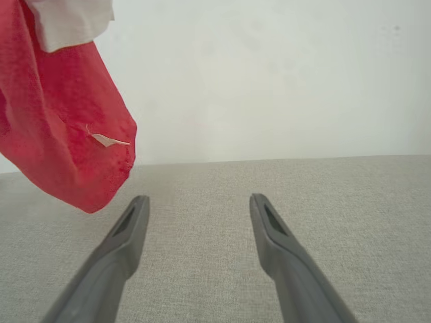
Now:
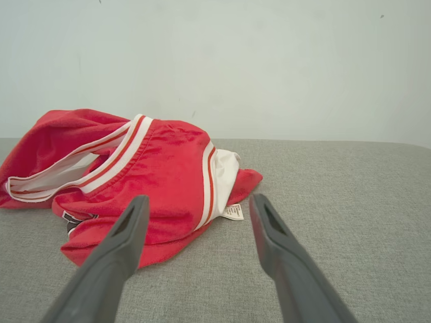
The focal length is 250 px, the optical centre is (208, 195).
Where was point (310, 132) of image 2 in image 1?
[331, 148]
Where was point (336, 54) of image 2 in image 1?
[352, 69]
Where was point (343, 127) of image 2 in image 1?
[365, 141]
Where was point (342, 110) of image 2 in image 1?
[363, 124]
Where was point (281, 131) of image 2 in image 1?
[299, 149]
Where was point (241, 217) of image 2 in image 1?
hidden
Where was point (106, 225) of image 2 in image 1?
hidden
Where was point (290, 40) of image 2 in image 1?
[303, 59]
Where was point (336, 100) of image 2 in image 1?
[355, 114]
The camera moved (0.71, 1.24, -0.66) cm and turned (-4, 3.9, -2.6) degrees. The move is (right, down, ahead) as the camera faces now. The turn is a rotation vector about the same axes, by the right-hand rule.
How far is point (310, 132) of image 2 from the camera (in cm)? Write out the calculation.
Same point in image 1: (331, 148)
Lens distortion: small
Corrected for the turn = (331, 148) rotated by (4, -3.9, 2.6) degrees = (314, 137)
Parallax in y = 137 - 132 = 5 px, too small to triangulate
Estimated depth ≈ 60.0 cm
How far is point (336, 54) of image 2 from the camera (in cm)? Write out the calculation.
Same point in image 1: (352, 69)
Lens distortion: small
Corrected for the turn = (352, 69) rotated by (4, -3.9, 2.6) degrees = (341, 58)
Parallax in x = 341 - 336 = 5 px, too small to triangulate
Estimated depth ≈ 50.6 cm
